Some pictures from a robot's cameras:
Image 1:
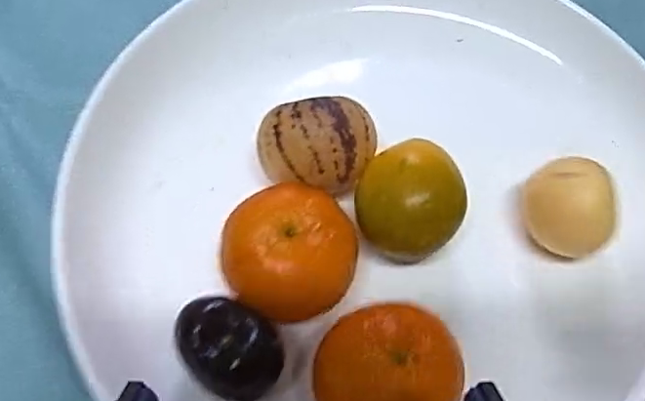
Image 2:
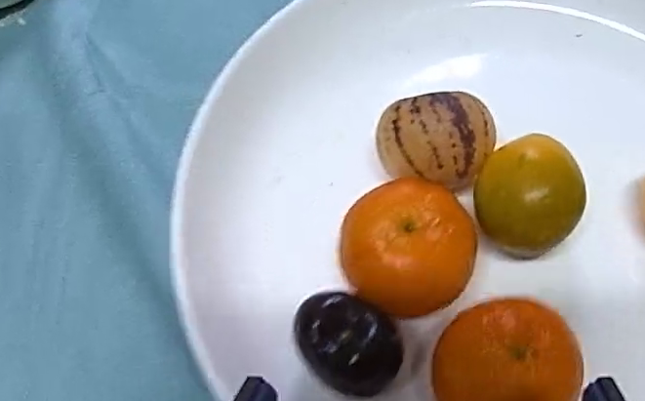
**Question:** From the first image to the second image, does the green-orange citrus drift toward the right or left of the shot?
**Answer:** right

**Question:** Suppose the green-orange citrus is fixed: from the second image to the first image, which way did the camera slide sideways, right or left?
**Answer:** right

